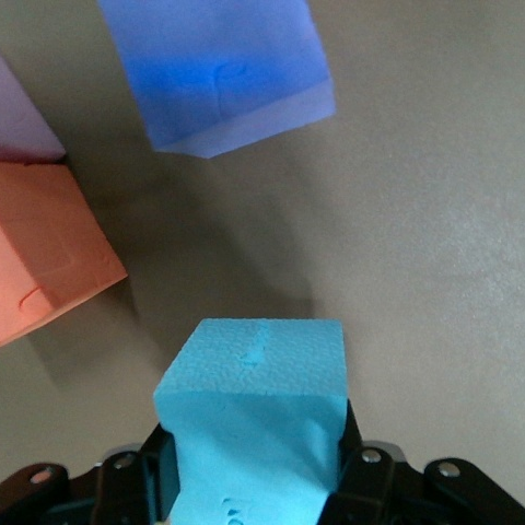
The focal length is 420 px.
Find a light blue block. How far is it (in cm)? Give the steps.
Pixel: (251, 398)
Edges: (160, 422), (345, 422)
Size in the image = 345 − 160 = 185 px
Real size ≈ 5.5 cm
Depth = focal length × real size / size in the image = 420 × 5.5 / 185 = 12.5 cm
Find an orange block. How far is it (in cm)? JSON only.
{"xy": [25, 252], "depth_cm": 15.4}
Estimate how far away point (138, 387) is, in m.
0.220
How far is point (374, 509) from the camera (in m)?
0.086
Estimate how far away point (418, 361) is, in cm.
20.0
